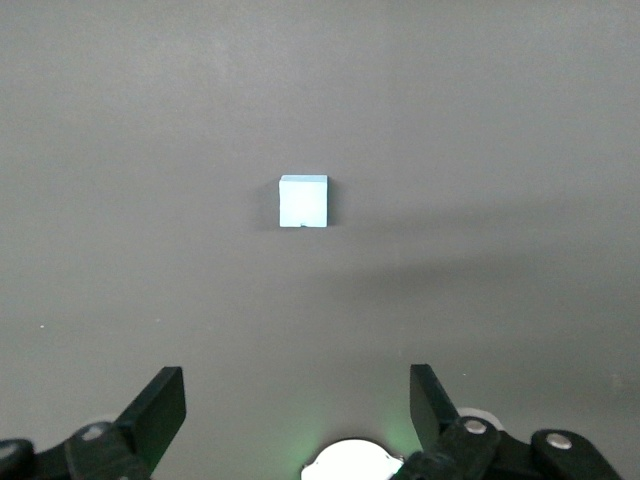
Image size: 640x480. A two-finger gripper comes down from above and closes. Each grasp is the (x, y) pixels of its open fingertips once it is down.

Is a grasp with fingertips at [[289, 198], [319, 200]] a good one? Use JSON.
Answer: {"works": false, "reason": "too_narrow"}

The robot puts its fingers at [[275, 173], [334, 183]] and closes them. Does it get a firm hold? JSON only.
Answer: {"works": true}

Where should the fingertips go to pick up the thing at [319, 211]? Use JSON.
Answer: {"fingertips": [[275, 199], [333, 199]]}

